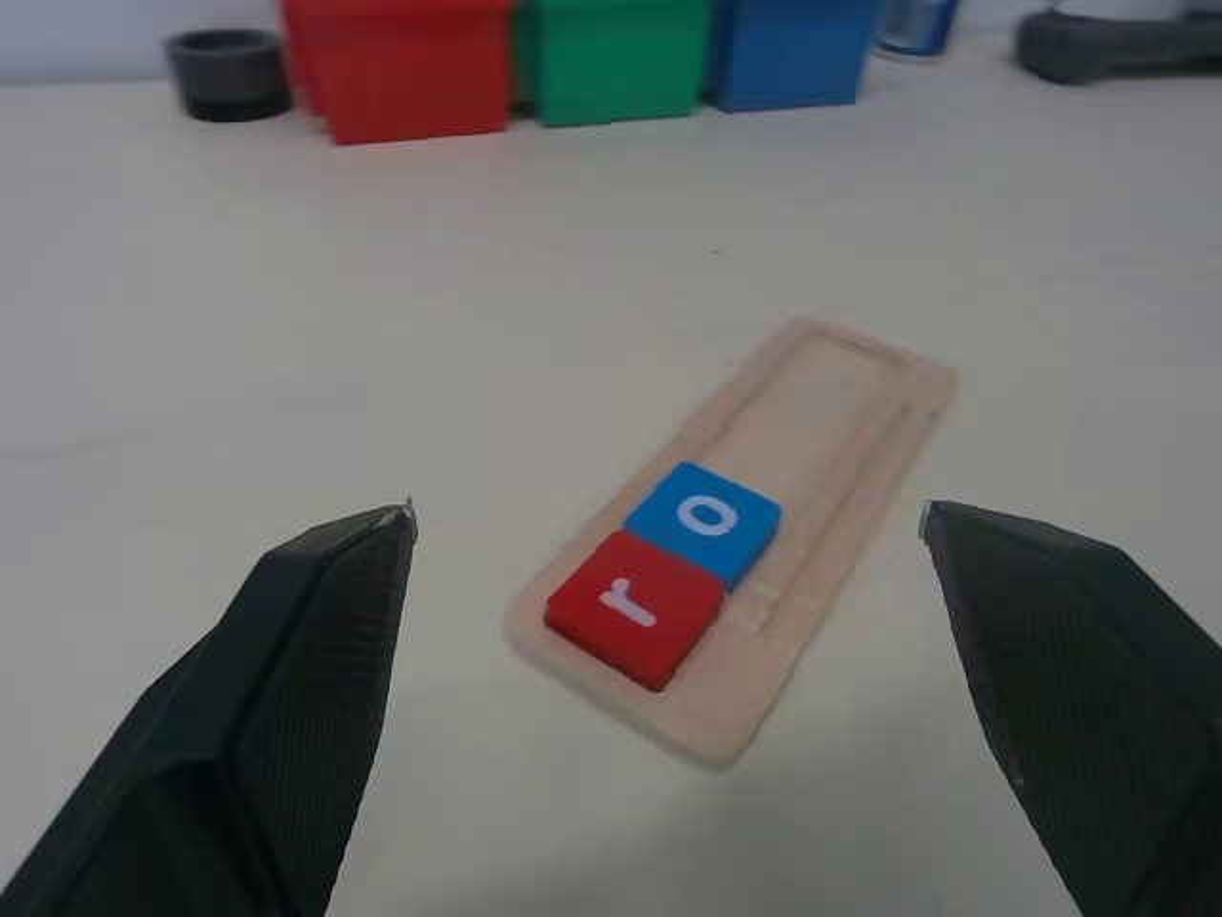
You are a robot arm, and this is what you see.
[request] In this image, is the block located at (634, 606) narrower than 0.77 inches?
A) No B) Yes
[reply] A) No
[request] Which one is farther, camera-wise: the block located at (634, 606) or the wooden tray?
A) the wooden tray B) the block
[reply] A) the wooden tray
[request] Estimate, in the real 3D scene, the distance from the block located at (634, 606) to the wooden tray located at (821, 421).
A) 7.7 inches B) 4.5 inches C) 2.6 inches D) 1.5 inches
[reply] B) 4.5 inches
